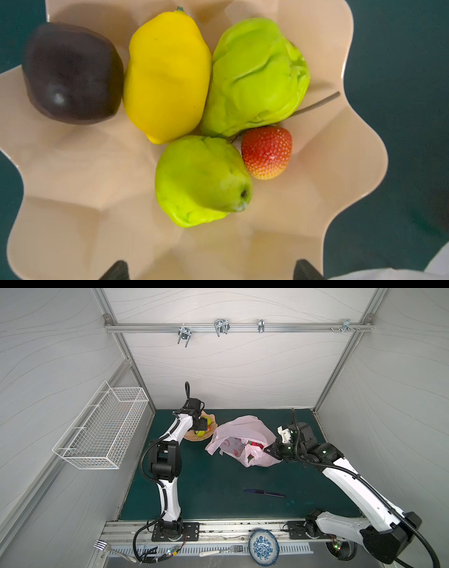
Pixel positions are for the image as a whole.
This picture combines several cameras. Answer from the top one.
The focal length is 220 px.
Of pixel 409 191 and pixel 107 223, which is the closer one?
pixel 107 223

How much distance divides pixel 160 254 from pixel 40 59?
147mm

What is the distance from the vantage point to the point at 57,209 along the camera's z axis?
5.80 inches

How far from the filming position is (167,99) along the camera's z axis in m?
0.14

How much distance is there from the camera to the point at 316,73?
16.6 cm

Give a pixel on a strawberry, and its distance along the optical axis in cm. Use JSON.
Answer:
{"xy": [266, 151], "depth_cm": 16.1}

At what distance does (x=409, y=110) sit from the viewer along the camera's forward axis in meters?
0.22

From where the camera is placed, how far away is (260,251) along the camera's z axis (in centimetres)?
16.6

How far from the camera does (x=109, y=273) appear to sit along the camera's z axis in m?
0.08

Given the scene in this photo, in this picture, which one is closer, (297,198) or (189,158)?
(189,158)

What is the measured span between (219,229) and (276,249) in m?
0.05

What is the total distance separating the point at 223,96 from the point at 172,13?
64mm

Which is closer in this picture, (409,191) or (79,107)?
(79,107)

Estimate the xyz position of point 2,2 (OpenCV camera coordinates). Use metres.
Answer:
(-0.205, -0.118, 0.196)

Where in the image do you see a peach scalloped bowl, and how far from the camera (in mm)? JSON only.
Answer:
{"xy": [77, 233], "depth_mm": 149}

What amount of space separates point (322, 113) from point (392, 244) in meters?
0.14

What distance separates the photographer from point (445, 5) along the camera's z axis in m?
0.23

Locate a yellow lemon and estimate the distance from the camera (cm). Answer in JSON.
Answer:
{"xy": [167, 76], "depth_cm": 13.9}

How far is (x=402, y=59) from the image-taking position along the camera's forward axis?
8.74 inches

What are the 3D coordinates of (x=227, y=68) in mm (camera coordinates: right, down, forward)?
(1, -40, 136)
